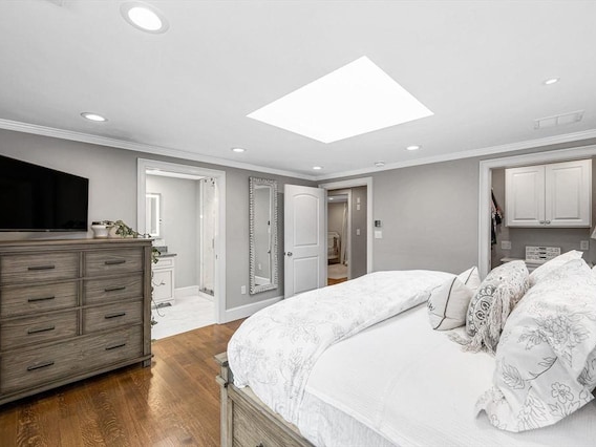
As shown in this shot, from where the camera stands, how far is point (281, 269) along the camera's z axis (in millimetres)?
4830

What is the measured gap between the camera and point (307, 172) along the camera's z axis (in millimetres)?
4968

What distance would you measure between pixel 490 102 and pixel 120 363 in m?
3.84

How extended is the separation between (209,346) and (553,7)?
380cm

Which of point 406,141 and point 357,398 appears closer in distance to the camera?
point 357,398

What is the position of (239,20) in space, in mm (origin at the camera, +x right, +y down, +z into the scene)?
(-264, -922, 1279)

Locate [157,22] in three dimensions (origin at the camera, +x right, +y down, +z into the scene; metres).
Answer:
(-0.64, -0.92, 1.29)

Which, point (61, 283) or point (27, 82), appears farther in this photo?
point (61, 283)

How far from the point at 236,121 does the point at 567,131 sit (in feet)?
10.5

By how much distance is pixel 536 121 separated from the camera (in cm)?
246

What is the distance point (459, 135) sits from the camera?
2903 mm

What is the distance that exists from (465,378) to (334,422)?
0.51 meters

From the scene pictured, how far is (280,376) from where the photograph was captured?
1235 mm

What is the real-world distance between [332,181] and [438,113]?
287 centimetres

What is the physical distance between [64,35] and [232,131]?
59.5 inches

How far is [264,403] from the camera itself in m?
1.33

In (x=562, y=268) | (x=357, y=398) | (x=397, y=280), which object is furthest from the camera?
(x=397, y=280)

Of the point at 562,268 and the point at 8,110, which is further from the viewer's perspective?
the point at 8,110

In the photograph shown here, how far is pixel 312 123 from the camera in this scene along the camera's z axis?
2997 millimetres

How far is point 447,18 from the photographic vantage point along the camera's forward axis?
1.25 metres

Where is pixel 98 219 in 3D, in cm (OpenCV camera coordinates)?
(-210, -4, 298)

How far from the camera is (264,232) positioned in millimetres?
4571

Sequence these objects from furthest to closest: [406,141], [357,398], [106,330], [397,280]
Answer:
1. [406,141]
2. [106,330]
3. [397,280]
4. [357,398]
